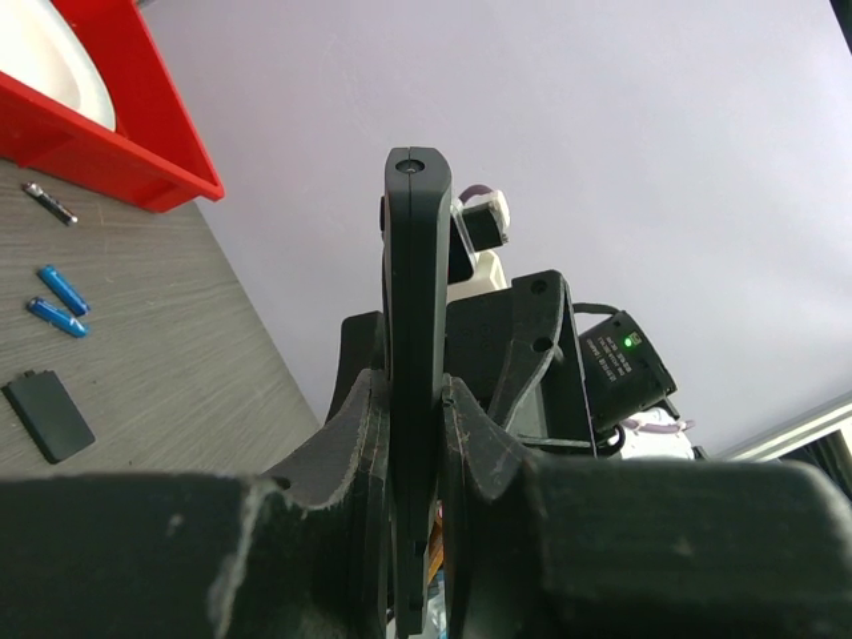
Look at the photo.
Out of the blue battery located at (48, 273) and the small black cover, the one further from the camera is the blue battery.
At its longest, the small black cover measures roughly 0.057 meters.
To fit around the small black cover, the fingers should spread 0.033 meters.
